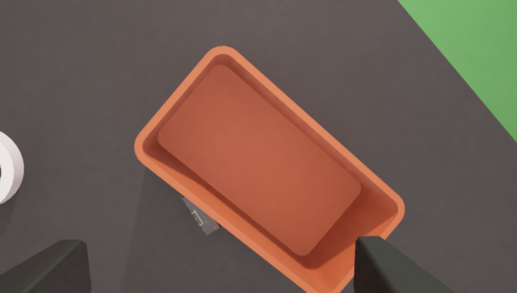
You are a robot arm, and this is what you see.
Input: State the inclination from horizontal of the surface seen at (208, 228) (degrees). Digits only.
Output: 0
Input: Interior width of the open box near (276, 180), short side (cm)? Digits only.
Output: 12.9
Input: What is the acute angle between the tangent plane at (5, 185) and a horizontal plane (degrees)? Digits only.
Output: 0
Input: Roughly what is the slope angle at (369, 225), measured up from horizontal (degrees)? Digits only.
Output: 90
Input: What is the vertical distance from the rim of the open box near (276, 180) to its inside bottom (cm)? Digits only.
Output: 10.4
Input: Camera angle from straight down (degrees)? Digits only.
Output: 10
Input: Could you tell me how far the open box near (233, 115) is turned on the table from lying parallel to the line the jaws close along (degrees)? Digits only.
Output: 41
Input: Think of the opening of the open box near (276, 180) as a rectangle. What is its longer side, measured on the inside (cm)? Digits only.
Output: 25.7
